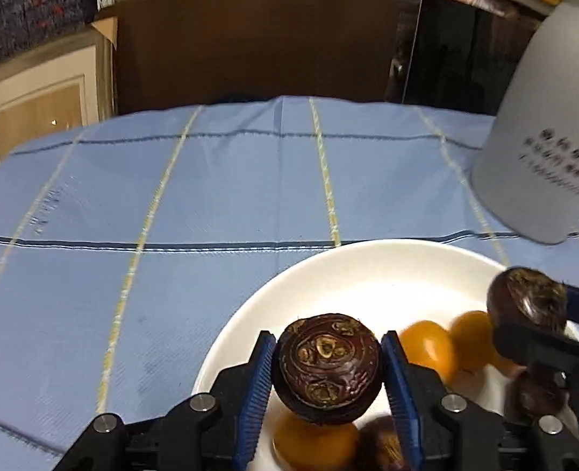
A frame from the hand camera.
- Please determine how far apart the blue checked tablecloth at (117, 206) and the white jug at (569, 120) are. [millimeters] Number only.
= 409
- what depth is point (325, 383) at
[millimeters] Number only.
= 95
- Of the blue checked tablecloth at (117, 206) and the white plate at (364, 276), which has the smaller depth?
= white plate
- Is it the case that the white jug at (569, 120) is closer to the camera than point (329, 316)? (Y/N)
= N
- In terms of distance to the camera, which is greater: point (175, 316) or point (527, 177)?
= point (527, 177)
